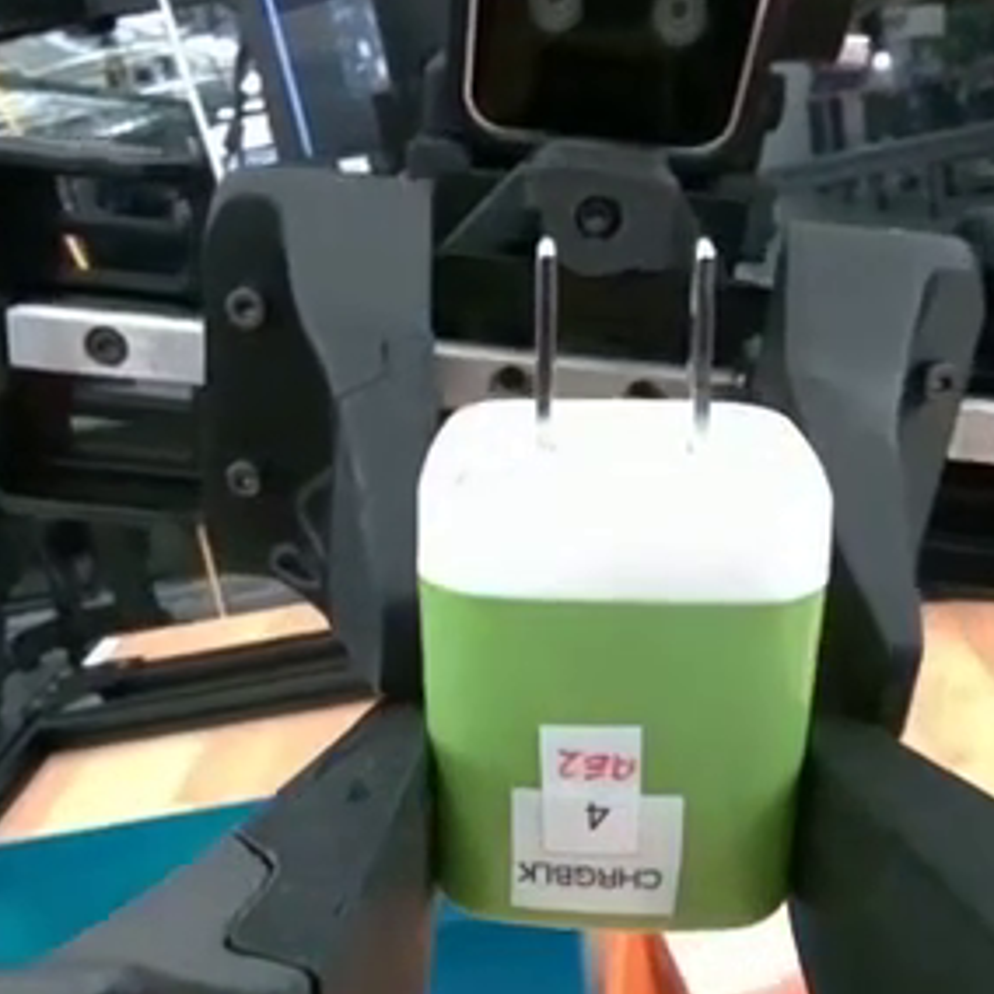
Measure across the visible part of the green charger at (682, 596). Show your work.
Actual span ≈ 3.1 cm
Endpoints: (421, 596), (824, 596)
Span in the image = 824 - 421 = 403 px
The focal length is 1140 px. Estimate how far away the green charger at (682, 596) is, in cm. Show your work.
Depth = focal length × actual span / span in the image = 1140 × 3.1 / 403 = 8.8 cm
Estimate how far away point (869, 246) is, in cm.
15.6
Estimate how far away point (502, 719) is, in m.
0.091
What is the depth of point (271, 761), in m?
0.610
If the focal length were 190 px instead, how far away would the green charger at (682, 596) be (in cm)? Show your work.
Depth = focal length × actual span / span in the image = 190 × 3.1 / 403 = 1.5 cm
